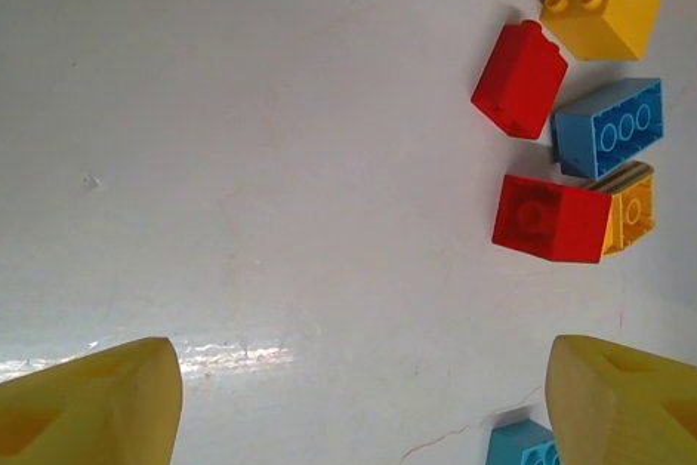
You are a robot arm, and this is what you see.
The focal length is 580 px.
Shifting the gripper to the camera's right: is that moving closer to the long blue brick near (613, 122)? yes
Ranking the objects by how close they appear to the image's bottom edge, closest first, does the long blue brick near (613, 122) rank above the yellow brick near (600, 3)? yes
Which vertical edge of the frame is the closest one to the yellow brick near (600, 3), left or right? right
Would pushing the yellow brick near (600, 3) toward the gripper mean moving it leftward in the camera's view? yes
